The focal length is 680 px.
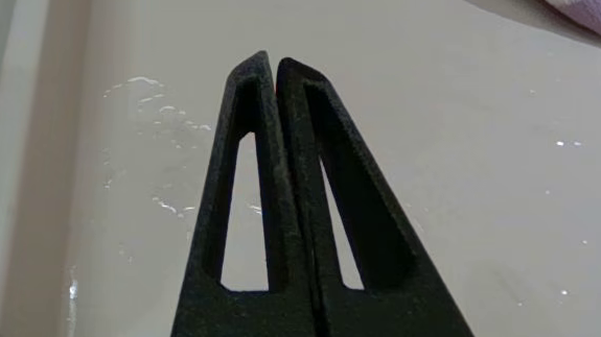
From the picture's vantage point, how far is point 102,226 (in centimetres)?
27.4

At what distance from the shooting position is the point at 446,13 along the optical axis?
0.349 m

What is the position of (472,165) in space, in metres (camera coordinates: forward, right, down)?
(0.299, 0.073, -0.002)

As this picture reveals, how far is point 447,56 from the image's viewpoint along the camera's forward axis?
0.332 meters

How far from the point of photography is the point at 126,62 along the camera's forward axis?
1.055 ft

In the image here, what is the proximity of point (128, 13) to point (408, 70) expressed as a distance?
0.476ft

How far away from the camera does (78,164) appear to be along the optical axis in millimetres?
290

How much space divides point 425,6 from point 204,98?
0.127m

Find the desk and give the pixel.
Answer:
[396, 168]

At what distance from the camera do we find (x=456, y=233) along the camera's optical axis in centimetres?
28.1

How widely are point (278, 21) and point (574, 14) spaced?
145 millimetres

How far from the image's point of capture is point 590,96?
0.324m

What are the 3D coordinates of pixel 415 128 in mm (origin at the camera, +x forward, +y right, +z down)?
(308, 51, -18)

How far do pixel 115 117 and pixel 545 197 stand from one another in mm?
189

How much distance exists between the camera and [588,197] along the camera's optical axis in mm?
294
